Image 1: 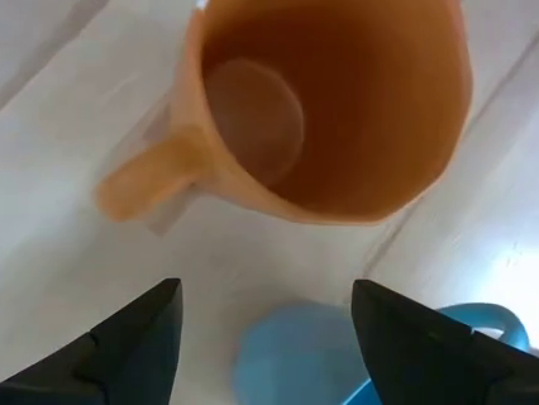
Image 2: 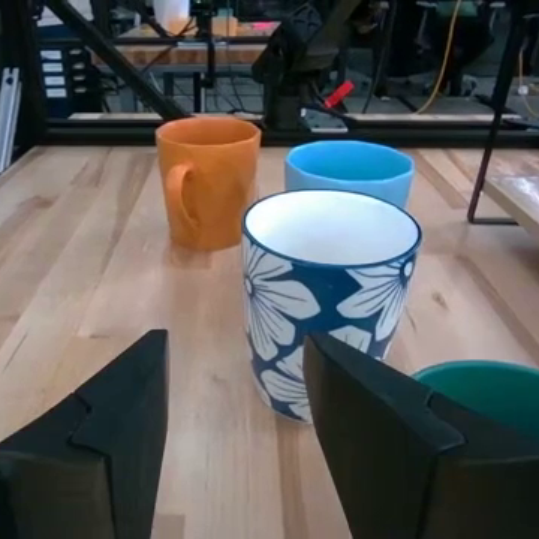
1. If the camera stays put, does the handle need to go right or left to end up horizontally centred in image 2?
Right
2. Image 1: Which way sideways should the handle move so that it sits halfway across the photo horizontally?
Right
